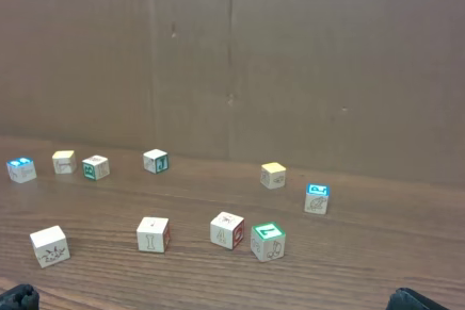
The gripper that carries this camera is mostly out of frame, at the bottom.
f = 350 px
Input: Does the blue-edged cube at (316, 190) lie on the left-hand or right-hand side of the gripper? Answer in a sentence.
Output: To bring the tool in line with the blue-edged cube at (316, 190), nudge it right.
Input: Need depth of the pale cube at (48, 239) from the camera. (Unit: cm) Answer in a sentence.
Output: Measured from the camera, the pale cube at (48, 239) is 37.5 cm away.
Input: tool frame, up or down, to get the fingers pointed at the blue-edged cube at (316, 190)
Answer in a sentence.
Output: In the gripper's frame, the vertical direction toward the blue-edged cube at (316, 190) is down.
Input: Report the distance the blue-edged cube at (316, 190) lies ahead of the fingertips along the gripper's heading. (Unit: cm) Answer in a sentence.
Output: The fingertips would draw even with the blue-edged cube at (316, 190) after a forward move of 35.9 cm.
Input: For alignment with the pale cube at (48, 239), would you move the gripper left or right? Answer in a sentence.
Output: To grasp the pale cube at (48, 239), the jaws have to slide left.
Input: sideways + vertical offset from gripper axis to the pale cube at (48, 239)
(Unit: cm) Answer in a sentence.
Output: The alignment correction needed for the pale cube at (48, 239) in the gripper frame is 19.0 cm left and 14.6 cm down.
